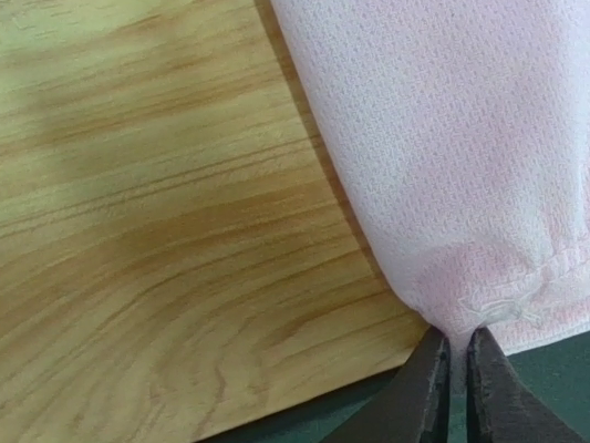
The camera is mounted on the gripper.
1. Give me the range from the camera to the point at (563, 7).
around 4.6 in
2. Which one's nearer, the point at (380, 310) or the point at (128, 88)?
the point at (128, 88)
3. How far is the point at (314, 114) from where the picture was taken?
around 4.9 in
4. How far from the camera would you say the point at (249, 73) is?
around 4.8 in
